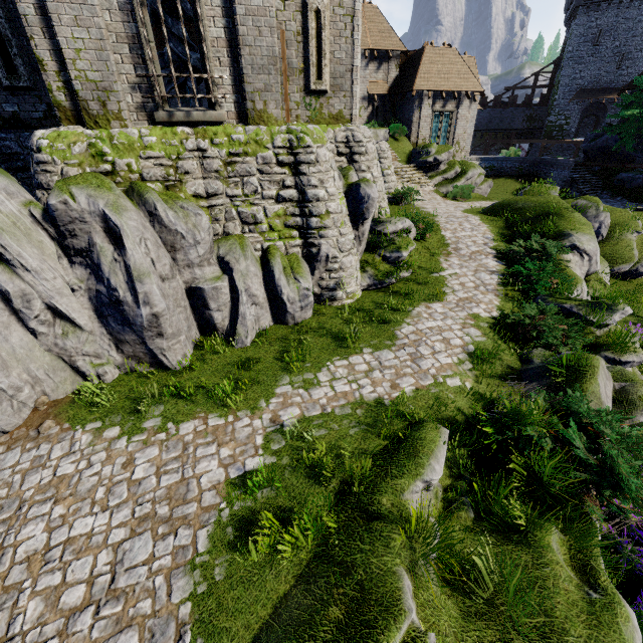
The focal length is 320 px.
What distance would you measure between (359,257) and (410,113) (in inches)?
942

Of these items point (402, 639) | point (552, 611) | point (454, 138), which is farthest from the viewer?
point (454, 138)

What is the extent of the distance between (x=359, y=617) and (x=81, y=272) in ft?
27.1

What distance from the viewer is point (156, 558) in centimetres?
460

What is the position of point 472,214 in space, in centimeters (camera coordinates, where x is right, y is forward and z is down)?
(853, 1814, -604)

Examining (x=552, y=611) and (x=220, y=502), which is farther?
(x=220, y=502)

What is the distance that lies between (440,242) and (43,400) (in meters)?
14.7

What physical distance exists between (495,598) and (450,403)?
3.44 metres

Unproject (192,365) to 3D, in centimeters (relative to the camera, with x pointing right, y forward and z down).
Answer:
(-316, 788, 107)

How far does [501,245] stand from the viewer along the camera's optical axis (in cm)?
1412

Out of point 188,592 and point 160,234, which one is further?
point 160,234

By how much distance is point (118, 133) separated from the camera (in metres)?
7.84

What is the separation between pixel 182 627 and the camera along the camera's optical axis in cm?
389

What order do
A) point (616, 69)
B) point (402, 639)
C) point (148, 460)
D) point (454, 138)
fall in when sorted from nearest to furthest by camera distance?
point (402, 639)
point (148, 460)
point (454, 138)
point (616, 69)

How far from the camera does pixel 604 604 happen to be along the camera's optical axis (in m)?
3.73

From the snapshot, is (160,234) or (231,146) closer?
(160,234)

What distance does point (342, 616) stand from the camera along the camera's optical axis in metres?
3.66

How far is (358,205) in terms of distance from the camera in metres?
10.1

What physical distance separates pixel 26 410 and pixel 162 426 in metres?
3.31

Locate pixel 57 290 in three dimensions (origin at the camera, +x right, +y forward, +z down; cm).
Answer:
(-587, 716, -68)

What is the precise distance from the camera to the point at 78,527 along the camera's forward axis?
511 cm

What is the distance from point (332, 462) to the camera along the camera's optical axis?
18.6ft

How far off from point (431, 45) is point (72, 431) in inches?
1410
